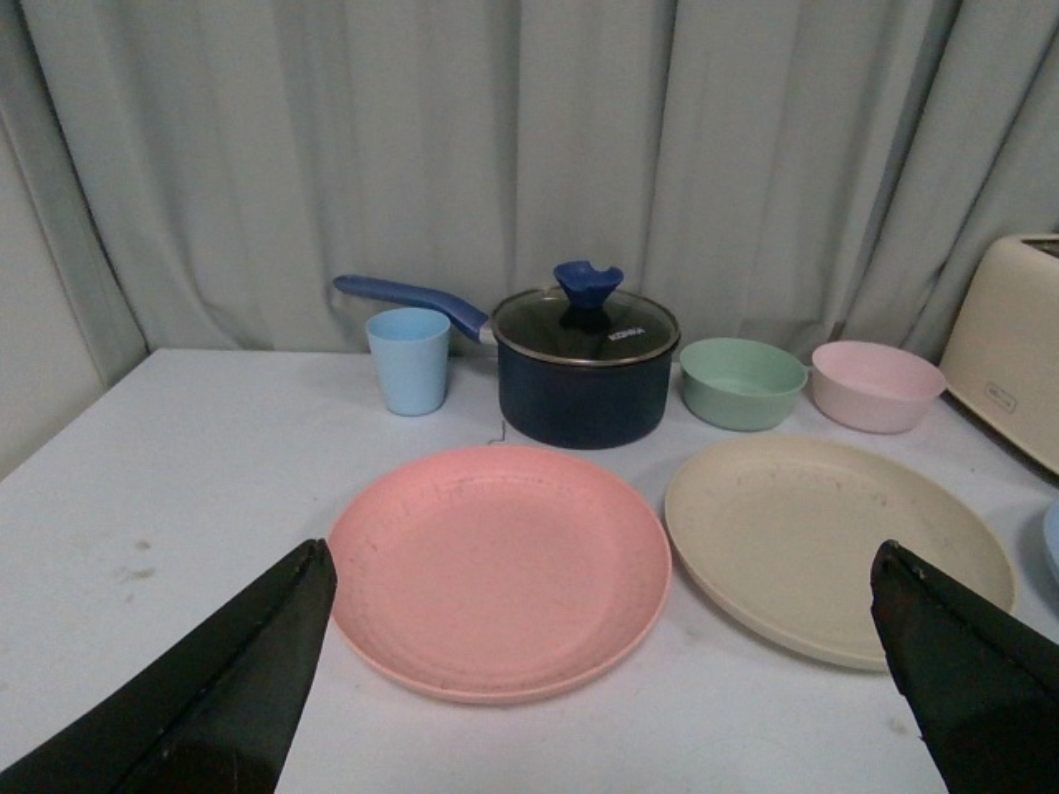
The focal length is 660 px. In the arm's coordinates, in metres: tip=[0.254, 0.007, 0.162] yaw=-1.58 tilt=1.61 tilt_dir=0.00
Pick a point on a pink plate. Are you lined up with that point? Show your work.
Pink plate: pixel (495, 571)
Where the gripper would land if it went straight down: below the image
Offset right in the image ≈ -0.023 m
Offset up in the image ≈ 0.266 m
Image right, in the arm's axes = (cos(yaw), sin(yaw)) = (cos(-1.58), sin(-1.58)) = (-0.009, -1.000)
Image up, in the arm's axes = (-sin(yaw), cos(yaw)) = (1.000, -0.009)
Move = offset right · image right + offset up · image up = -0.023 · (-0.009, -1.000) + 0.266 · (1.000, -0.009) = (0.266, 0.021) m
Goal = tip + move = (0.254, 0.007) + (0.266, 0.021) = (0.520, 0.028) m
Length of the move = √(0.266² + 0.021²) = 0.267 m
Lined up (within 0.02 m)? 0.267 ≥ 0.02, so no
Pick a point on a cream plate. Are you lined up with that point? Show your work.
Cream plate: pixel (828, 538)
Where the gripper would land if it went straight down: below the image
Offset right in the image ≈ 0.217 m
Offset up in the image ≈ 0.299 m
Image right, in the arm's axes = (cos(yaw), sin(yaw)) = (cos(-1.58), sin(-1.58)) = (-0.009, -1.000)
Image up, in the arm's axes = (-sin(yaw), cos(yaw)) = (1.000, -0.009)
Move = offset right · image right + offset up · image up = 0.217 · (-0.009, -1.000) + 0.299 · (1.000, -0.009) = (0.297, -0.220) m
Goal = tip + move = (0.254, 0.007) + (0.297, -0.220) = (0.551, -0.213) m
Length of the move = √(0.297² + (-0.220)²) = 0.370 m
Lined up (within 0.02 m)? 0.370 ≥ 0.02, so no
